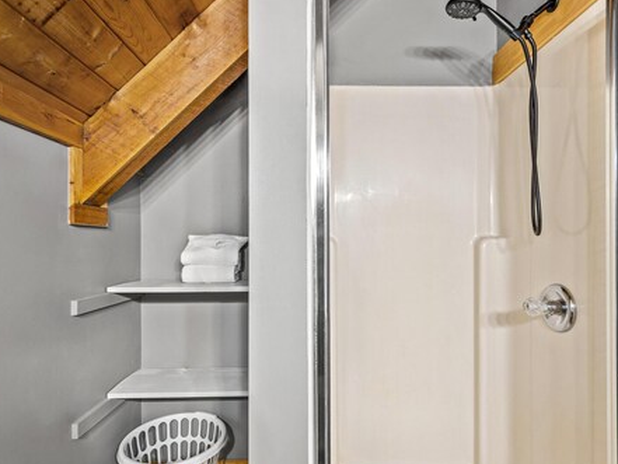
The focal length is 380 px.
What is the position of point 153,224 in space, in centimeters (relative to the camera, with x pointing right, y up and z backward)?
(-63, 3, -155)

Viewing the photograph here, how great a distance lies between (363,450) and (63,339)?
1.06 metres

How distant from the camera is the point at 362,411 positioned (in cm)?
139

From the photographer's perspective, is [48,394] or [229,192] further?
[229,192]

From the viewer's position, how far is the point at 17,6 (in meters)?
0.77

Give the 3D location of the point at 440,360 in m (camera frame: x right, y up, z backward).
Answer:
(0.48, -0.48, -1.38)

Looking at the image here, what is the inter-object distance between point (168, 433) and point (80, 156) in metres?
1.05

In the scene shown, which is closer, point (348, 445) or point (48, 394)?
point (48, 394)

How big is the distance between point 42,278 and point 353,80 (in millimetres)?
1222

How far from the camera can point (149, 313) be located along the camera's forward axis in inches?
60.6

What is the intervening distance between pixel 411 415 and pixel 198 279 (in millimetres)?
921

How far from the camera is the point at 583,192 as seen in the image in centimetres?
95

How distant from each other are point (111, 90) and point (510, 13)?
4.49 ft

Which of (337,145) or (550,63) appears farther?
(337,145)

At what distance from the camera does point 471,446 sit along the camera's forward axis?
1357mm

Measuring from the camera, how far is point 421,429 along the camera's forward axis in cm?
137

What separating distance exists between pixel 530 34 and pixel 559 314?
32.1 inches

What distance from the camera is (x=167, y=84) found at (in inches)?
44.2

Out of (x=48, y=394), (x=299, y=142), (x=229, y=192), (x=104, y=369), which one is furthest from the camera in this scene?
(x=229, y=192)

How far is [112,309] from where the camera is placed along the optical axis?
1.35 m

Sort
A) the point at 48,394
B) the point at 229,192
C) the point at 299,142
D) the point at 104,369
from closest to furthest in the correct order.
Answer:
1. the point at 299,142
2. the point at 48,394
3. the point at 104,369
4. the point at 229,192

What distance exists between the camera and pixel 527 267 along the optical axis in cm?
122

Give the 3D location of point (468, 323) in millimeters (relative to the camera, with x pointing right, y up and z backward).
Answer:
(588, -336, -1384)
